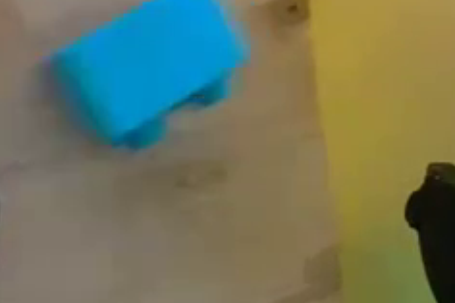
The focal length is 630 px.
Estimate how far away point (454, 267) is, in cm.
9.2
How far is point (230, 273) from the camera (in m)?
0.152
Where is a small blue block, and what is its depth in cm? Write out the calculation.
Position in the image: (147, 56)
Edges: (123, 13), (175, 110)
Size in the image = sqrt((175 - 123)^2 + (110 - 13)^2) = 110 px
Actual size ≈ 2.0 cm
Distance from the camera = focal length * actual size / size in the image = 630 * 2.0 / 110 = 11.5 cm
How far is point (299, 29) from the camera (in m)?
0.161
